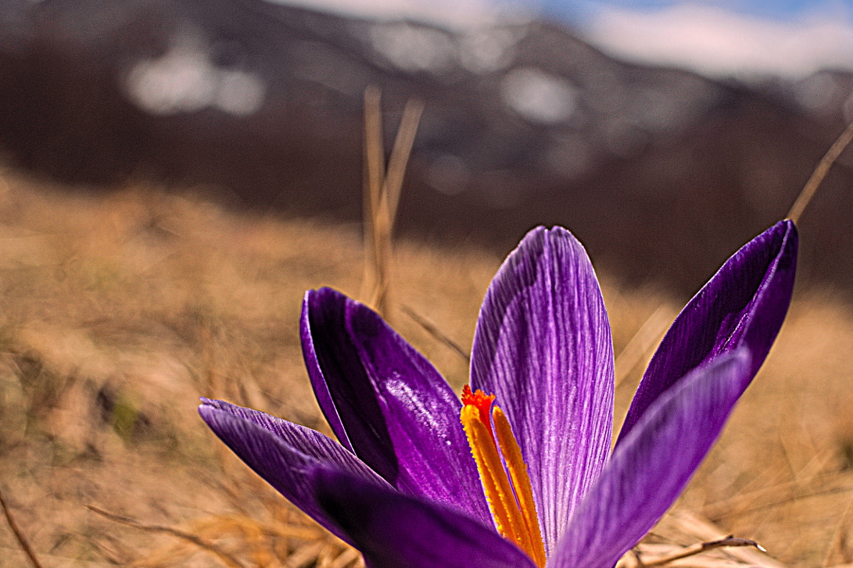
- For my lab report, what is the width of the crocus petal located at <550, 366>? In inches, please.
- 0.6 inches
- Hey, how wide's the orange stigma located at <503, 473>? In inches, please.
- 0.2 inches
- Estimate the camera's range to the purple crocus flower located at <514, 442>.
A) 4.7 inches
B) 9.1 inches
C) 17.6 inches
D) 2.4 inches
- A
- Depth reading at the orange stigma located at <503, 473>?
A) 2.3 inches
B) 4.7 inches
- B
